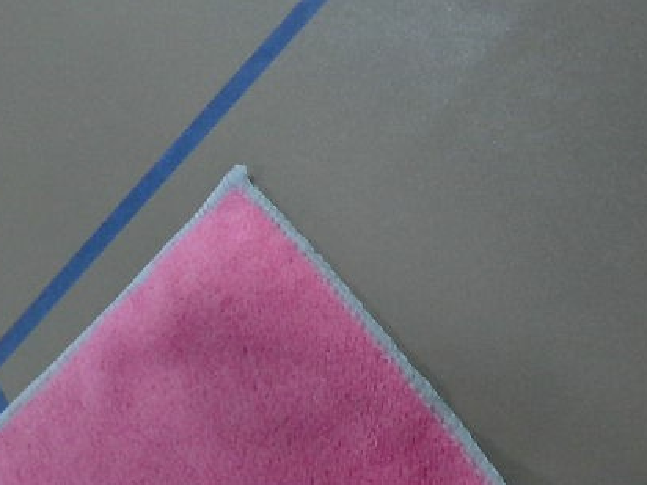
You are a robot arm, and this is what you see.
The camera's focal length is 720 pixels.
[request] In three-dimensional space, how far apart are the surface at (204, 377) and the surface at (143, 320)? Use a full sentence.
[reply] Measured in 3D, the distance from the surface at (204, 377) to the surface at (143, 320) is 3.7 centimeters.
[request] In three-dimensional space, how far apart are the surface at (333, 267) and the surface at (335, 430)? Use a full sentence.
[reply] Measured in 3D, the distance from the surface at (333, 267) to the surface at (335, 430) is 5.8 centimeters.
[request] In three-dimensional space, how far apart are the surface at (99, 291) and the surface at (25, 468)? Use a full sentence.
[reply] Measured in 3D, the distance from the surface at (99, 291) to the surface at (25, 468) is 7.6 centimeters.
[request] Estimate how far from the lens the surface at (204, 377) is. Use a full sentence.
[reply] The range from the camera to the surface at (204, 377) is 27.4 centimeters.
